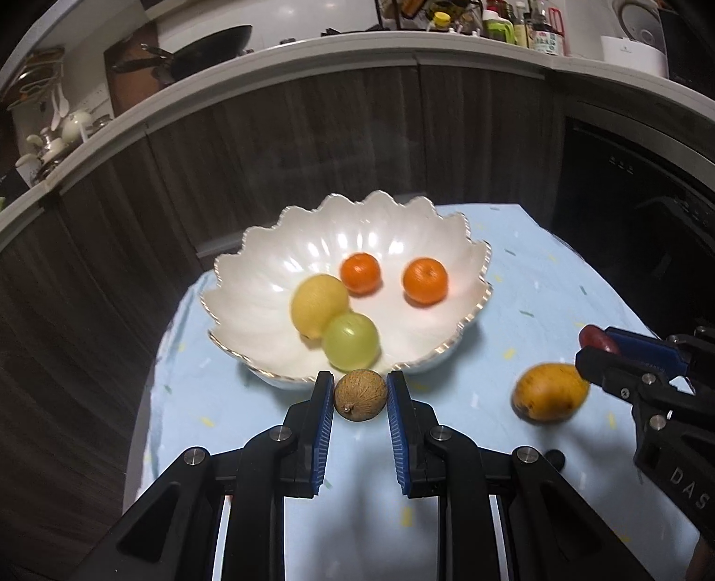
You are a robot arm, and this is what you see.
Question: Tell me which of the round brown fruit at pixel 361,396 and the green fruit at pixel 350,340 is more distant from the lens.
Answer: The green fruit.

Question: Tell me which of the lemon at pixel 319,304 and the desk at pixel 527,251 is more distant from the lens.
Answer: The desk.

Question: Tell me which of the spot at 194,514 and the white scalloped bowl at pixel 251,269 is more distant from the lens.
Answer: The white scalloped bowl at pixel 251,269.

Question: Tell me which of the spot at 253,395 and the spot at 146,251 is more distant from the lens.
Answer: The spot at 146,251.

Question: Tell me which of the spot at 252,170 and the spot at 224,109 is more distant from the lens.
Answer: The spot at 252,170.

